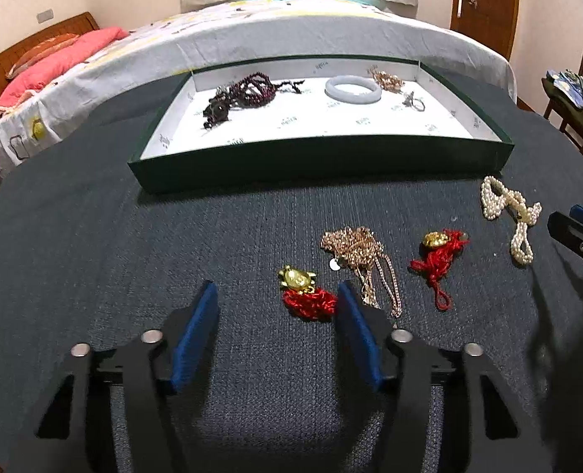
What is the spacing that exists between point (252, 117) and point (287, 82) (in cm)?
7.7

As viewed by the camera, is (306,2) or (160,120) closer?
(160,120)

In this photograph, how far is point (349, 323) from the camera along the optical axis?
95mm

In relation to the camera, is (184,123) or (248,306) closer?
(248,306)

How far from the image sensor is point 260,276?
140mm

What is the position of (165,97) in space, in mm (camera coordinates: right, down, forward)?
(-193, -212, 318)

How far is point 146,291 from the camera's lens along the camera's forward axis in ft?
0.442

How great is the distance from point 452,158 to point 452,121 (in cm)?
11.0

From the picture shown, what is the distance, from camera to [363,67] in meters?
0.285

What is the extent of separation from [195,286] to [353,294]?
8.7cm

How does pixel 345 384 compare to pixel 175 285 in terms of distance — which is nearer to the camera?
pixel 345 384

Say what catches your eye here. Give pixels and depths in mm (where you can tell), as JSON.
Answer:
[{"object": "rose-gold chain", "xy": [364, 260]}, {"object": "green tray", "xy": [320, 162], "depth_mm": 169}, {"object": "bed", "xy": [236, 33], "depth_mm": 384}, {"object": "pearl necklace", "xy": [522, 212]}, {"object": "pale bangle", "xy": [353, 89]}]

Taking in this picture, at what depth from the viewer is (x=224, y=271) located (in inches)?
5.59

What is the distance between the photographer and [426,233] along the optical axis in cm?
15.1

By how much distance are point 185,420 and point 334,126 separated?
24.8 cm

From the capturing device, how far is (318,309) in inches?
4.72

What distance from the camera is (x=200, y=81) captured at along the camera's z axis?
28.3 centimetres

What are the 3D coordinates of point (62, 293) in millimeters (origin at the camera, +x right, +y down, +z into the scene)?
(-168, 46, 131)
